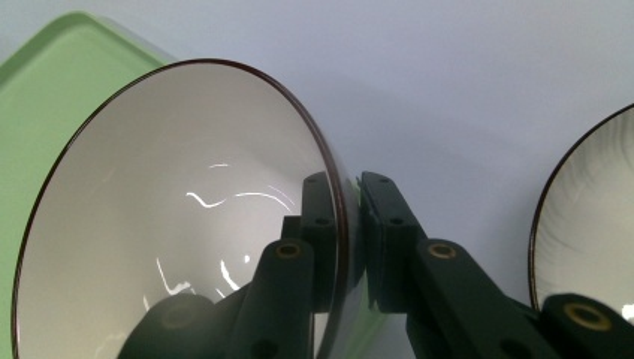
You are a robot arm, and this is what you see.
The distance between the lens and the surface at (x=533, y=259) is 5 inches.
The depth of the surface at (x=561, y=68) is 7 inches.
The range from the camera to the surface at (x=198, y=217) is 5 inches.
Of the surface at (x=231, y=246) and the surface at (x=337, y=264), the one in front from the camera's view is the surface at (x=337, y=264).
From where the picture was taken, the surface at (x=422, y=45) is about 8 inches away.
